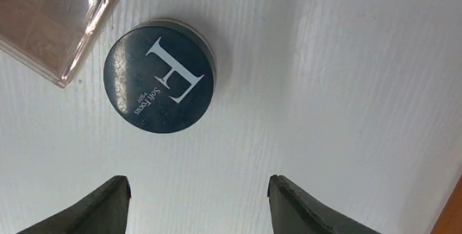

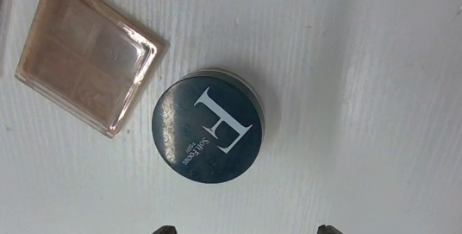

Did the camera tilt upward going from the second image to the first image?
no
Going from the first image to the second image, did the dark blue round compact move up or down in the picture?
down
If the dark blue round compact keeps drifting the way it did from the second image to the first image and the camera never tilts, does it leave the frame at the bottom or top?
top
